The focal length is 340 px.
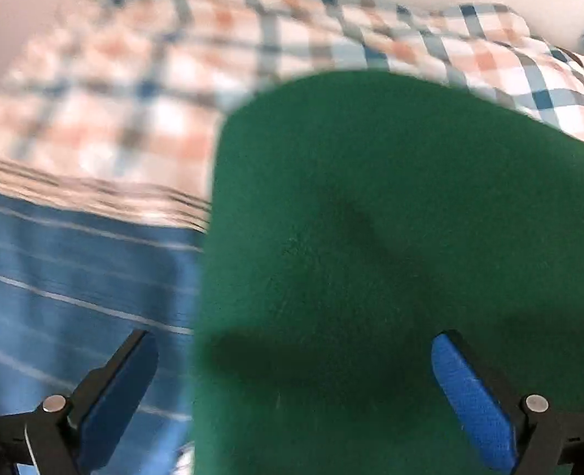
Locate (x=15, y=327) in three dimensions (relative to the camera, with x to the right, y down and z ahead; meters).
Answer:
(-0.233, 0.077, 0.205)

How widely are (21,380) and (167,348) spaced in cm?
13.6

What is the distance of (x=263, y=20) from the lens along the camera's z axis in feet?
1.36

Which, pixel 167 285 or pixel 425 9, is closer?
pixel 167 285

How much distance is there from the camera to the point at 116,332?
22.7cm

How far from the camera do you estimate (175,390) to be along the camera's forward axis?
8.37 inches

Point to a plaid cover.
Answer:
(193, 42)

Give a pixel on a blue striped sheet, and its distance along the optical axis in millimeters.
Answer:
(34,300), 221 millimeters

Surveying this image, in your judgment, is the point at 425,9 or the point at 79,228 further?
the point at 425,9

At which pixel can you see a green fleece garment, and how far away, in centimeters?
[406, 278], 13.3 centimeters

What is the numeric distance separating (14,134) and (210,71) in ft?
0.83

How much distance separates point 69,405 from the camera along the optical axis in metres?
0.06

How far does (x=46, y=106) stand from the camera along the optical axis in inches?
12.06

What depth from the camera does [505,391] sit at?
0.07 metres

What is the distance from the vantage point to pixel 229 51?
36.9 centimetres

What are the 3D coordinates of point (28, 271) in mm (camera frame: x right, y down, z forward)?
(-234, 32, 231)

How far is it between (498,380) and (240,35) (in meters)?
0.46

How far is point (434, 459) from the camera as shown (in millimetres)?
98

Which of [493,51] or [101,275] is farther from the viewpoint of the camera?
[493,51]

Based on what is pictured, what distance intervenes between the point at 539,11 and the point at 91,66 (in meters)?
0.96
